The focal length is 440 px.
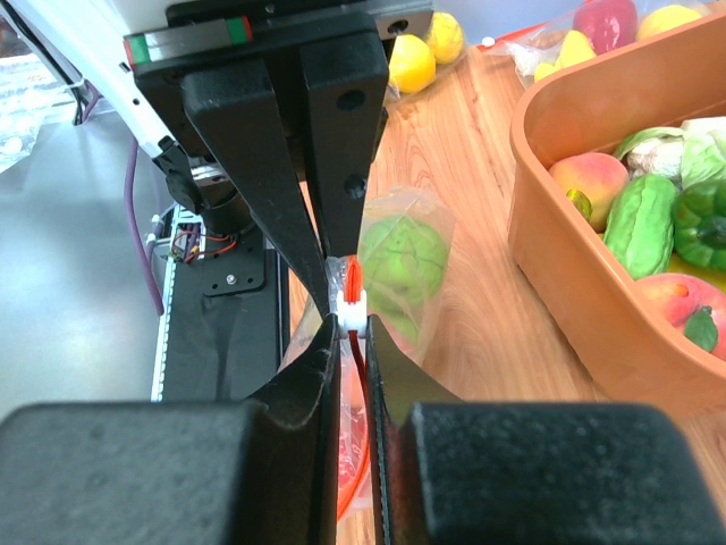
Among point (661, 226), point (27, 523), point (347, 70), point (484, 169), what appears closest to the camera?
point (27, 523)

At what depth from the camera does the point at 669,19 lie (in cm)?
50.9

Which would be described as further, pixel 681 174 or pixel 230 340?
pixel 230 340

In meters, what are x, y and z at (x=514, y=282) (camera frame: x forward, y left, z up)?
(0.447, -0.159, -0.012)

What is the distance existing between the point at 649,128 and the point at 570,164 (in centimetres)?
9.7

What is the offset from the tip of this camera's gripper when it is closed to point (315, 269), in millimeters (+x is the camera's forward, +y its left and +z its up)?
(7, 14, 21)

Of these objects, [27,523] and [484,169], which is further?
[484,169]

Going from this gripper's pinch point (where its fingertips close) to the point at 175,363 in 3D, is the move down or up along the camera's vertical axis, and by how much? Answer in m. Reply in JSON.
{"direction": "down", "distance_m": 0.075}

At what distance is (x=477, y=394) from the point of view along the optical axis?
1.304ft

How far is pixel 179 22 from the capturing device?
0.102 metres

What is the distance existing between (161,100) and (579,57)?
0.537 metres

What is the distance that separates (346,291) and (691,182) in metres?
0.362

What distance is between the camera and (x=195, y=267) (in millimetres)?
503

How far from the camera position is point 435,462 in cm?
3.2

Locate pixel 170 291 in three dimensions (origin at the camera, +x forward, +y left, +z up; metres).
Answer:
(0.493, 0.211, -0.023)

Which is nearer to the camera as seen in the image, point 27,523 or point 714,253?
point 27,523

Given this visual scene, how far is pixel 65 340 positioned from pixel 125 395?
110 millimetres

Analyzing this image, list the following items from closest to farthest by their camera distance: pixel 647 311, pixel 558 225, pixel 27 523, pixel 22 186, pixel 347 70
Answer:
pixel 27 523 < pixel 347 70 < pixel 647 311 < pixel 558 225 < pixel 22 186

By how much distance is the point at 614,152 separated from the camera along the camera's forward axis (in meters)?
0.440

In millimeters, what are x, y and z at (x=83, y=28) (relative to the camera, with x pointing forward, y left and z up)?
(336, 213, 187)

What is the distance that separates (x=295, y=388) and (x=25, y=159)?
0.760 metres

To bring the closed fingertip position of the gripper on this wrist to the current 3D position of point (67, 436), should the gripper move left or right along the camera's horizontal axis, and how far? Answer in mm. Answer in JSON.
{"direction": "left", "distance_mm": 21}

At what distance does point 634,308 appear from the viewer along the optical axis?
249 millimetres

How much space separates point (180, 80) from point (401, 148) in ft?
1.560

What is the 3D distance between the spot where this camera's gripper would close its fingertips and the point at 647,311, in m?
0.190

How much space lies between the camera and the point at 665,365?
25.9 cm

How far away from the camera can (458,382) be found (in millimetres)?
406
